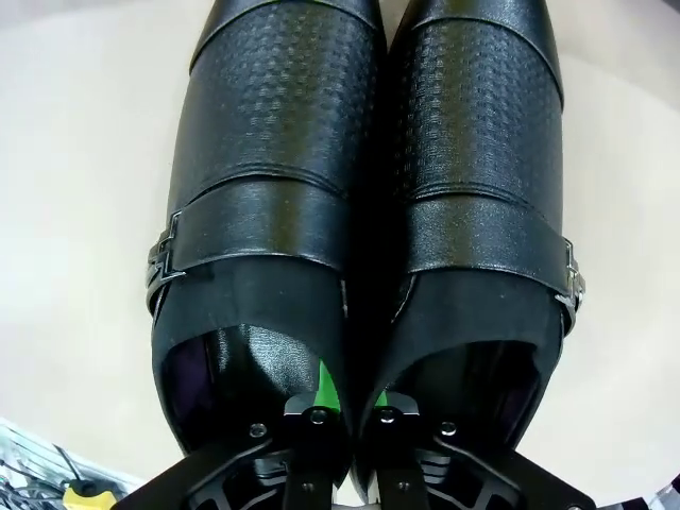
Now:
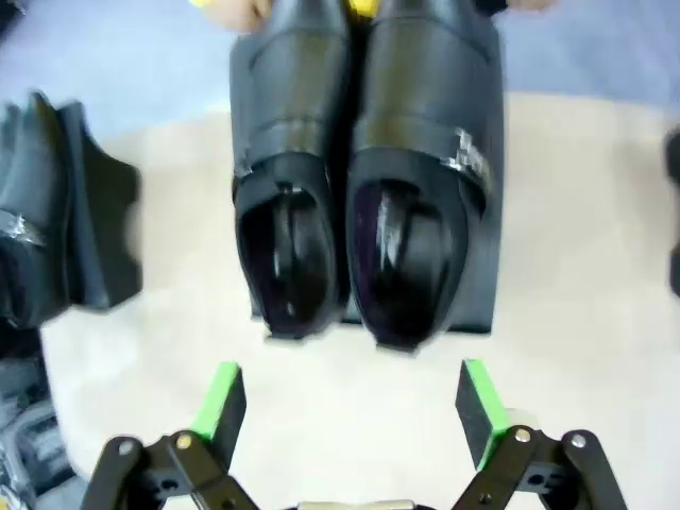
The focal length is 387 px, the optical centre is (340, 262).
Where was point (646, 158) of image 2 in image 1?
out of view
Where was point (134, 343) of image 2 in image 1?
out of view
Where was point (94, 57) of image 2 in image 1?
out of view
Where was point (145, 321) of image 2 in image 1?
out of view
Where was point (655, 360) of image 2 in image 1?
[574, 62]
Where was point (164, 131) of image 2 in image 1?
out of view
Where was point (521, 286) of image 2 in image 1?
out of view
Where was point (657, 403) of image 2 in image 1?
[587, 159]
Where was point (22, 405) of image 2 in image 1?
out of view
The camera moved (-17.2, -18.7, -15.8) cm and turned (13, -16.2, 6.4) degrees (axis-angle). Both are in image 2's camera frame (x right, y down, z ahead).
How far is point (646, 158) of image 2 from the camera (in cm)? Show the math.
Same point in image 1: out of view, so can't triangulate
Depth: about 28.9 cm
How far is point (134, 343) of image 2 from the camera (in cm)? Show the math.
Same point in image 1: out of view, so can't triangulate
Depth: about 46.8 cm
